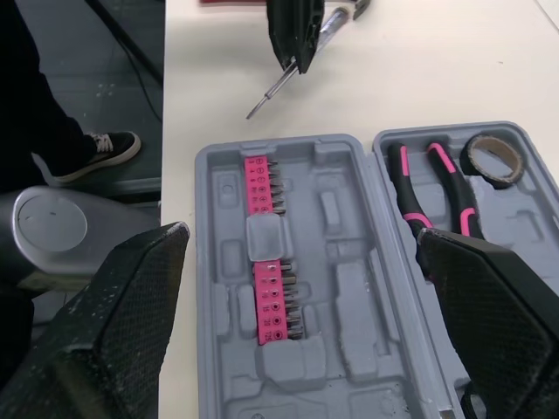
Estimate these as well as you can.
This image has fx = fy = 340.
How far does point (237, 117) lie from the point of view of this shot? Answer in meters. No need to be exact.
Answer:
0.28 metres.
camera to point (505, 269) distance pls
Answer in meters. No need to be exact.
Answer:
0.07 metres.
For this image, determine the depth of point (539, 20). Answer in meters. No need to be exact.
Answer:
0.34 metres.
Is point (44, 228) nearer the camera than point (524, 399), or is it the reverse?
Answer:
Point (524, 399).
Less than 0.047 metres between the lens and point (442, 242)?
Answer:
No.
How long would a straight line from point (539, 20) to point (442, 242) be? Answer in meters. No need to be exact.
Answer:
0.39 metres.
